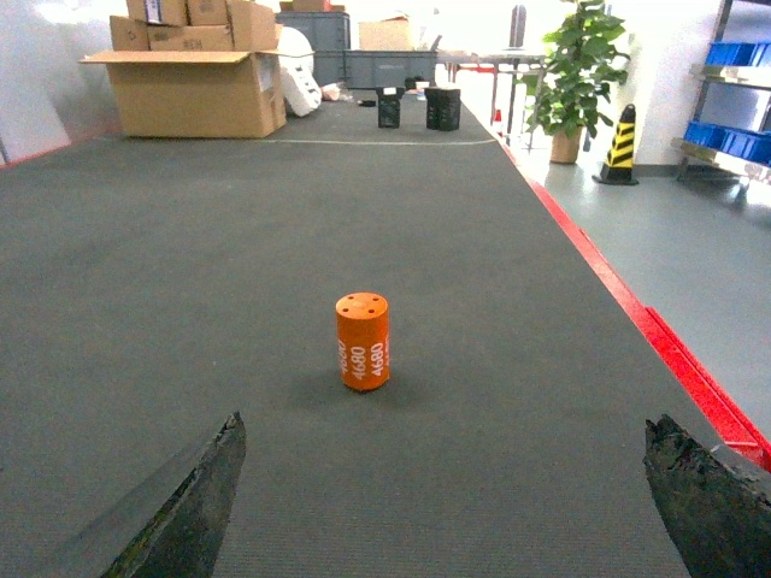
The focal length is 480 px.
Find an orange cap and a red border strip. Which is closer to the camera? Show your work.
Orange cap: pixel (363, 341), depth ~ 40.3 cm
Red border strip: pixel (675, 349), depth ~ 48.0 cm
Compare the depths: 40.3 < 48.0
Answer: orange cap
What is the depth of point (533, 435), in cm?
38.5
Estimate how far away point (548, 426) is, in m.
0.393
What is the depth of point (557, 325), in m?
0.533
